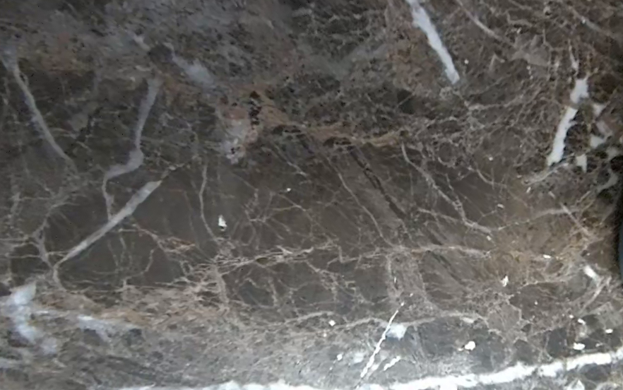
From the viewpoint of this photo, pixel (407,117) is 19.6 centimeters away.
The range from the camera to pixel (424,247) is 19.6 centimeters.
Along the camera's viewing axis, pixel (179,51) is 19.7 centimeters out.
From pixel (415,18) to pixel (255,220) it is 9.9 centimeters.
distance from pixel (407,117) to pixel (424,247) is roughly 5.1 centimeters
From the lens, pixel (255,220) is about 19.7 centimeters away.
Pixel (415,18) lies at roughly 19.5 centimeters from the camera.
